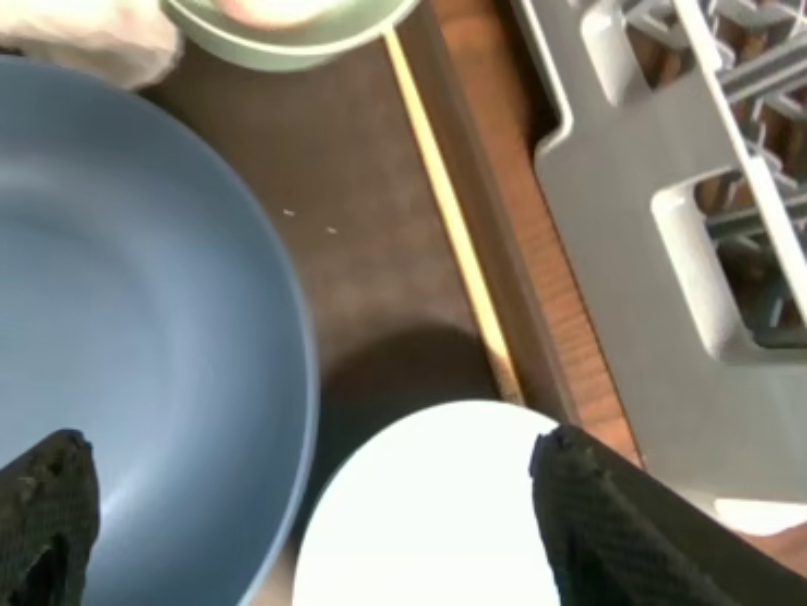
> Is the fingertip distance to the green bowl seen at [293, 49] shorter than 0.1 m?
No
